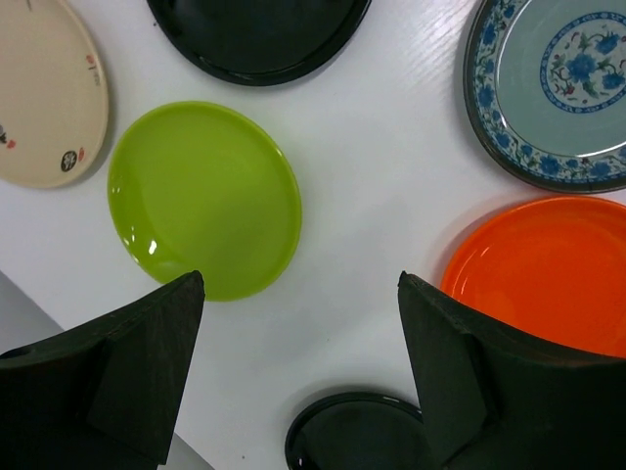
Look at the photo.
1. Where along the depth axis is pixel column 349, row 211, counting from the camera? [centimetres] Number only.
27.8
2. pixel column 171, row 366 further from lens than pixel column 497, row 59
True or false?
false
3. Let me know the depth of pixel column 248, row 151. [centimetres] Number only.
26.9
4. i need the depth for pixel column 508, row 29
[centimetres] Number only.
22.2
5. Looking at this photo, is pixel column 566, row 266 or pixel column 234, row 446 farther from where the picture was taken?
pixel column 234, row 446
